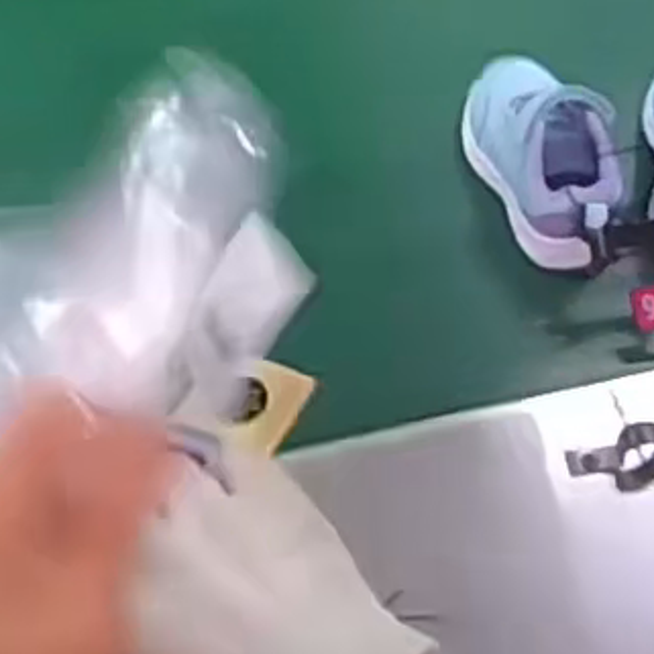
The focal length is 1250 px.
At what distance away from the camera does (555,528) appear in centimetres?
61.6

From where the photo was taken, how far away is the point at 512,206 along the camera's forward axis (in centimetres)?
73.2

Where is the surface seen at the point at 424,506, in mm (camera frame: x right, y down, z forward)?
(50, 90, 630)

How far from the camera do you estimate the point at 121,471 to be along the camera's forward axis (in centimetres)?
33.7

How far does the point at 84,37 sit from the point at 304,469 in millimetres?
820

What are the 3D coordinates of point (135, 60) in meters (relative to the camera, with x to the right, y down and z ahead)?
(-0.197, -0.278, 1.318)

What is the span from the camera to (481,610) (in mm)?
609

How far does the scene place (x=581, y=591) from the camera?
1.973ft

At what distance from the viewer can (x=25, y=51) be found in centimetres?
134.2

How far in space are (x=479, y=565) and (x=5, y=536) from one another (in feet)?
1.122

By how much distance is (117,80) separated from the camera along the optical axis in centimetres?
132.8

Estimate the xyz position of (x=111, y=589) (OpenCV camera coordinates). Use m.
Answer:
(-0.056, 0.069, 0.337)

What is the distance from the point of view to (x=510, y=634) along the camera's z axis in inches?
23.74

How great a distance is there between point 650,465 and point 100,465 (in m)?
0.368

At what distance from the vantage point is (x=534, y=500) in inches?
24.51

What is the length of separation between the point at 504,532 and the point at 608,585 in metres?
0.057

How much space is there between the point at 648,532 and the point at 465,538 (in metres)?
0.090
